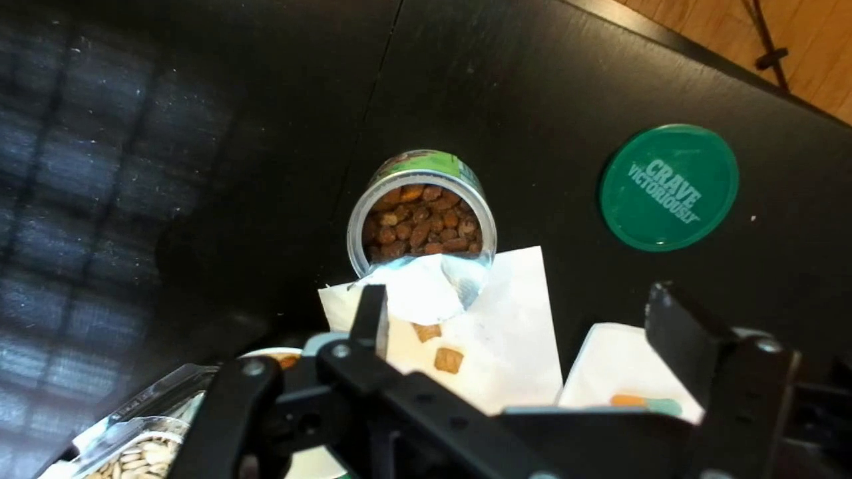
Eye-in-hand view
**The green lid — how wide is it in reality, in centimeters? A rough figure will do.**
9

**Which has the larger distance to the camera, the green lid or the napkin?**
napkin

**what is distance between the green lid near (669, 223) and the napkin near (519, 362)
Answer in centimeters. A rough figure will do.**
15

